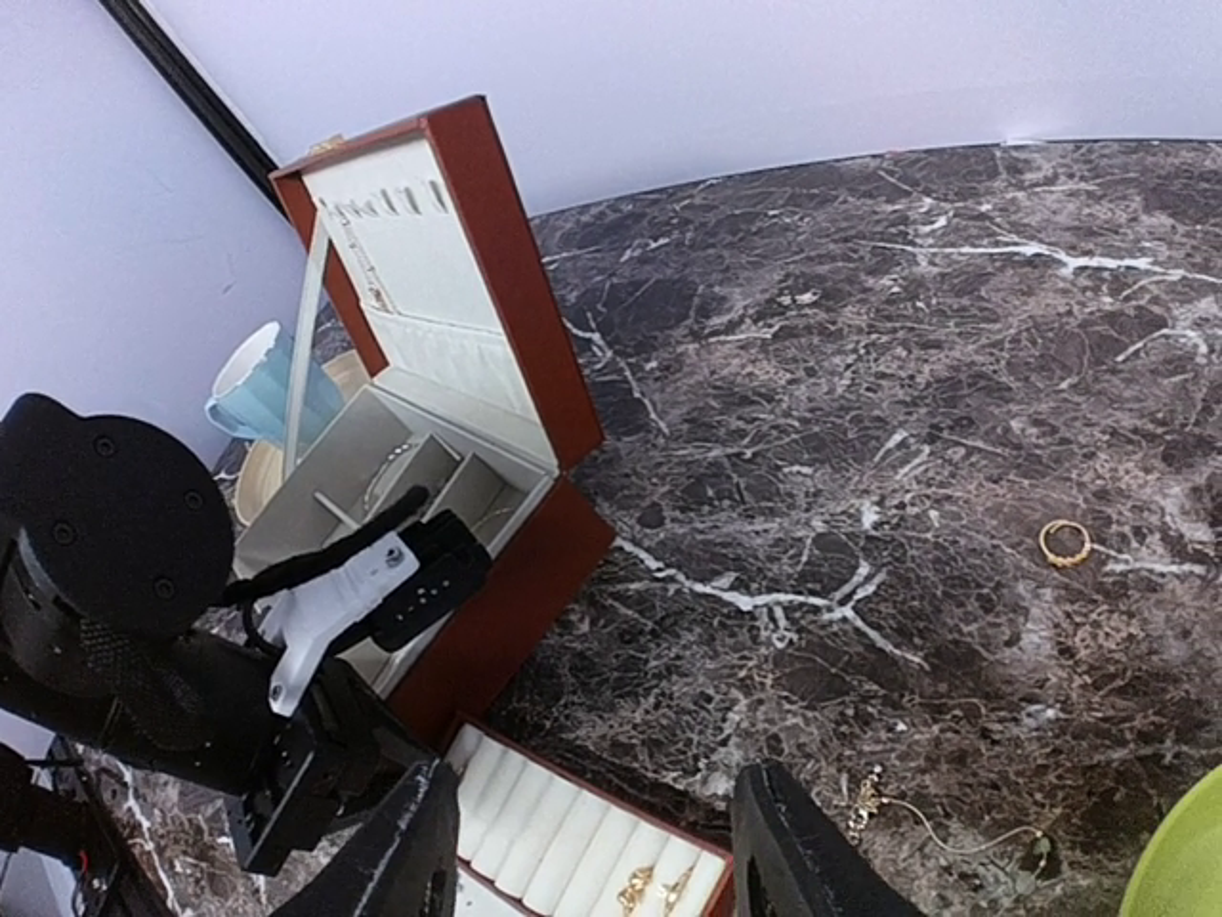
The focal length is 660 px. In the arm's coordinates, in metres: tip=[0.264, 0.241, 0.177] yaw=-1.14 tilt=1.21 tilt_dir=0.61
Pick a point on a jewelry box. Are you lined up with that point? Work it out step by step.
Jewelry box: at (472, 409)
Going straight down, the gripper lands at: (794, 863)
Gap right in the picture ≈ -0.132 m
Gap up in the picture ≈ 0.245 m
Picture right, in the arm's axes = (cos(yaw), sin(yaw)) = (cos(-1.14), sin(-1.14)) = (0.418, -0.909)
Picture up, in the arm's axes = (-sin(yaw), cos(yaw)) = (0.909, 0.418)
Move = gap right × picture right + gap up × picture up = -0.132 × (0.418, -0.909) + 0.245 × (0.909, 0.418) = (0.168, 0.222) m
New position = tip + move = (0.264, 0.241) + (0.168, 0.222) = (0.432, 0.463) m
Length of the move = √(0.168² + 0.222²) = 0.278 m
Lined up (within 0.02 m)? 0.278 ≥ 0.02, so no
